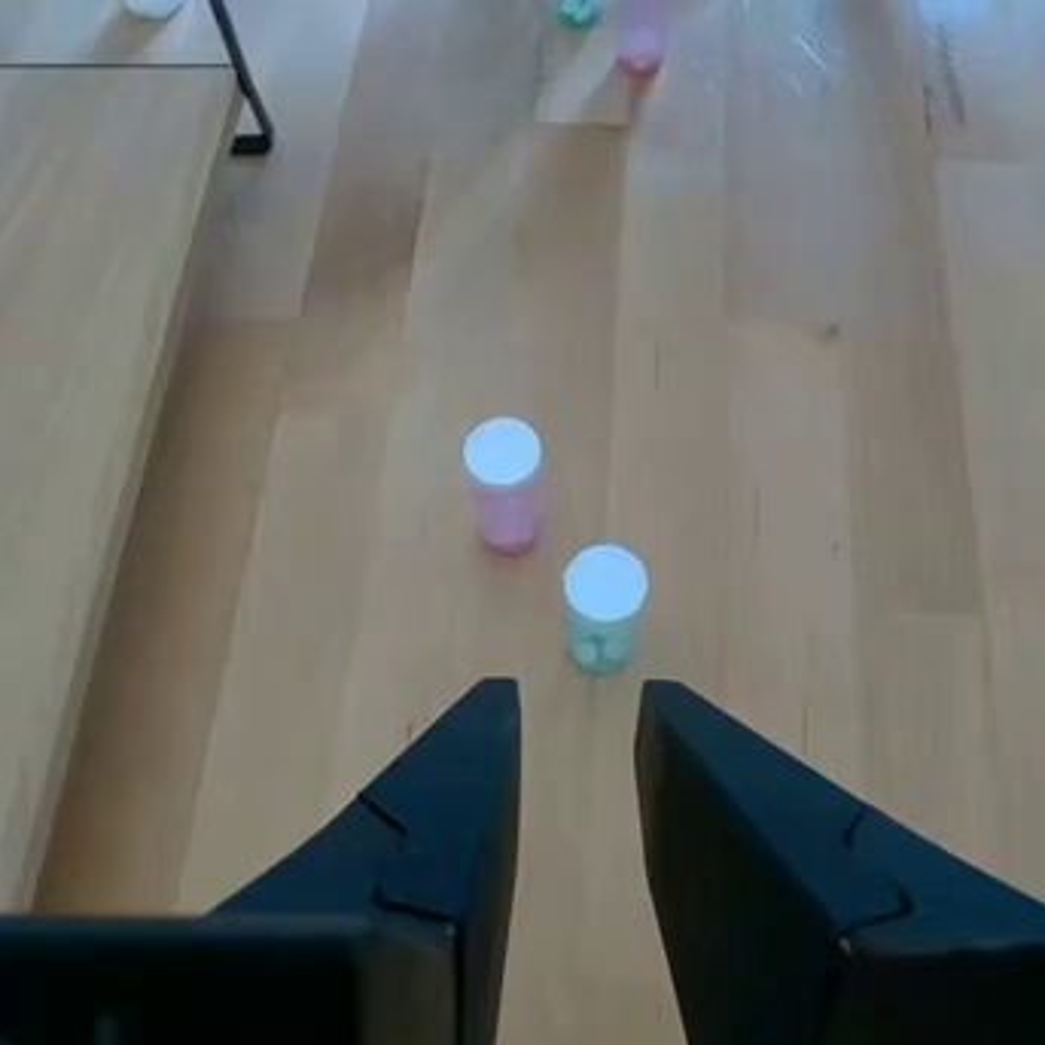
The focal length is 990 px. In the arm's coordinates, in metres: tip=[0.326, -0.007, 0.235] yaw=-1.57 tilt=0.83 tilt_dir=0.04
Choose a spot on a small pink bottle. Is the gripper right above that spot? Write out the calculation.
Small pink bottle: pixel (501, 443)
Spot straight below the gripper: (564, 956)
Error right in the picture ≈ -0.016 m
Error up in the picture ≈ 0.157 m
Picture right, in the arm's axes = (cos(yaw), sin(yaw)) = (cos(-1.57), sin(-1.57)) = (0.001, -1.000)
Picture up, in the arm's axes = (-sin(yaw), cos(yaw)) = (1.000, 0.001)
Move = error right · picture right + error up · picture up = -0.016 · (0.001, -1.000) + 0.157 · (1.000, 0.001) = (0.157, 0.016) m
New position = tip + move = (0.326, -0.007) + (0.157, 0.016) = (0.483, 0.009) m
Distance to move = √(0.157² + 0.016²) = 0.158 m
Lined up (within 0.02 m)? 0.158 ≥ 0.02, so no
